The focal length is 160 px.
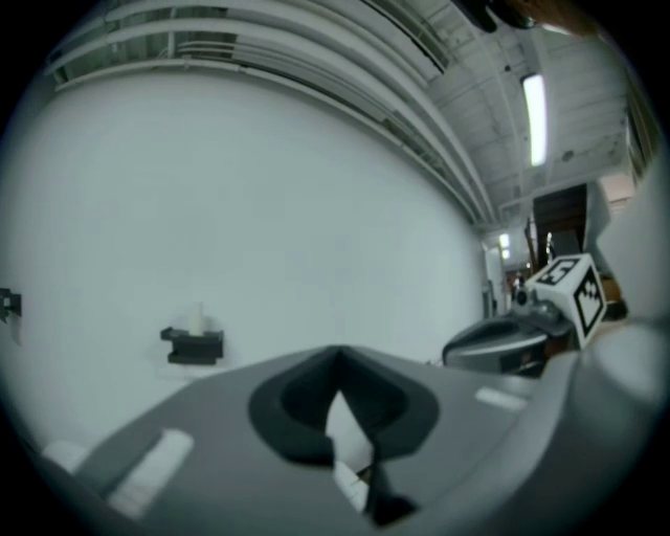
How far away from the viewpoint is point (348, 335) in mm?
671

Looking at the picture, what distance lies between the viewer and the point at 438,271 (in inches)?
49.85

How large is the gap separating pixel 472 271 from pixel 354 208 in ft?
8.17

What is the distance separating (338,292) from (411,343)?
66.6 cm

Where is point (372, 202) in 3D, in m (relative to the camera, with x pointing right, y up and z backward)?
(0.212, 0.404, -0.903)

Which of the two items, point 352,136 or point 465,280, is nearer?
point 352,136

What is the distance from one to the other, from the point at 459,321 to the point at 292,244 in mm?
1904

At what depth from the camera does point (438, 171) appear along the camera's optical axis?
1571mm

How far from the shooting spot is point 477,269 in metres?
2.39

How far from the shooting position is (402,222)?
1050 mm

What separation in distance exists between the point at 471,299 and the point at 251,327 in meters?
2.66

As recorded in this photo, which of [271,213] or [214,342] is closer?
[214,342]

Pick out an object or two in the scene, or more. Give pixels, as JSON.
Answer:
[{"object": "holder", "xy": [193, 342]}]

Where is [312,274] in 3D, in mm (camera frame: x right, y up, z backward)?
(-100, -24, -625)

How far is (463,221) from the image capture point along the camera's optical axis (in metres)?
2.24

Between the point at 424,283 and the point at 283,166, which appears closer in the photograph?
the point at 283,166

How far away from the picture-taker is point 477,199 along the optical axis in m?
1.86

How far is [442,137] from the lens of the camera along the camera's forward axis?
1.07 metres
